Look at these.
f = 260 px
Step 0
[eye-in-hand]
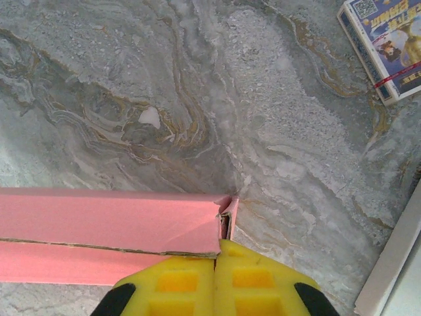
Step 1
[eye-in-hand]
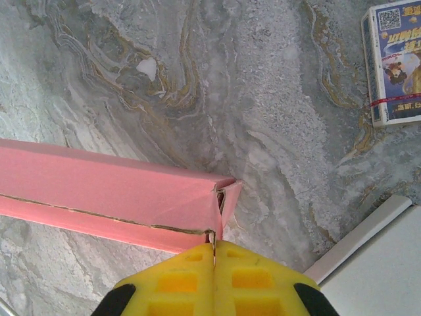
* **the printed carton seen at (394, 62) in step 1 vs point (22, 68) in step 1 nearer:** the printed carton seen at (394, 62) in step 1
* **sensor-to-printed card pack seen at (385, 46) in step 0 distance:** 7.7 inches
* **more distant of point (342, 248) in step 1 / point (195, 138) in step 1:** point (195, 138) in step 1
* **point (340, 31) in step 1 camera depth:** 8.2 inches
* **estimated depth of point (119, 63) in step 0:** 9.5 inches
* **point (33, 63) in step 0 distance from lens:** 10.0 inches
